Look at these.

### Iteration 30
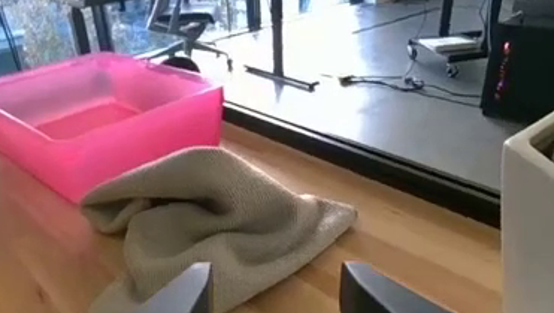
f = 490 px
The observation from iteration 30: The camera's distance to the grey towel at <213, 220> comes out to 33 centimeters.
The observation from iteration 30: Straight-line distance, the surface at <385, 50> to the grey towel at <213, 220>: 382 centimeters.

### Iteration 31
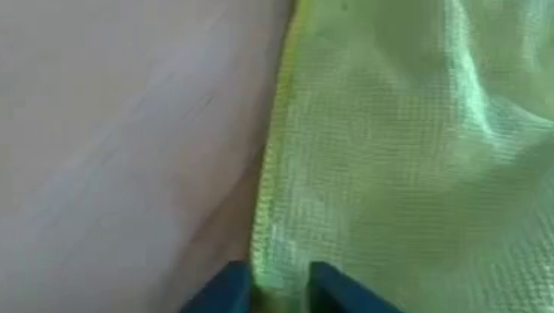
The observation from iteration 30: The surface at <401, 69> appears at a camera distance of 352 centimeters.
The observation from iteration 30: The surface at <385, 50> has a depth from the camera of 395 centimeters.

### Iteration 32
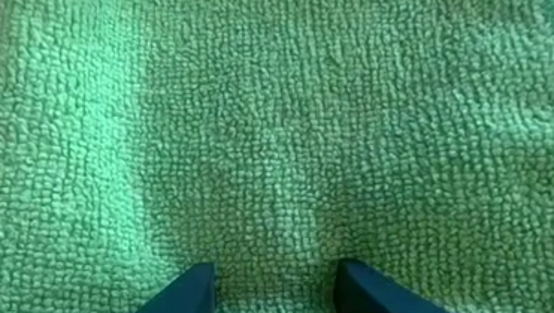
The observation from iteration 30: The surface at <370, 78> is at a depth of 340 centimeters.

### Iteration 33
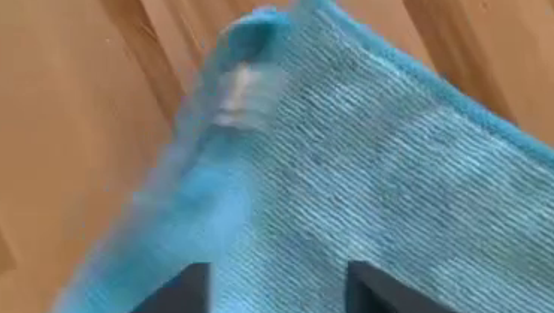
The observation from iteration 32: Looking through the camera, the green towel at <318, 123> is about 12 centimeters away.
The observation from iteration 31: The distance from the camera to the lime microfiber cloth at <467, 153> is 13 centimeters.
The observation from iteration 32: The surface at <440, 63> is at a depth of 12 centimeters.
